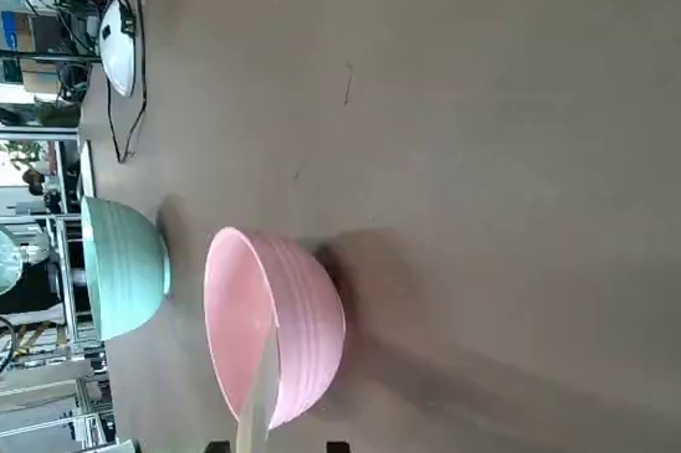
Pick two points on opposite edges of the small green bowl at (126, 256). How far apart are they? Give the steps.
True span ≈ 16.6 cm
Opposite edges: (121, 204), (134, 328)
Span in the image = √((134 - 121)² + (328 - 204)²) = 125 px
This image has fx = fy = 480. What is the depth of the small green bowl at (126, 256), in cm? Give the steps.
Distance = focal length · true span / span in the image = 480 · 16.6 / 125 = 63.7 cm
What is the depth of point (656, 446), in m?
0.138
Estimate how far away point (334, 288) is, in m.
0.265
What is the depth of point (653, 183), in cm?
13.2
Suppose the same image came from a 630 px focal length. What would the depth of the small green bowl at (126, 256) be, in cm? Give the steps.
Distance = focal length · true span / span in the image = 630 · 16.6 / 125 = 83.7 cm
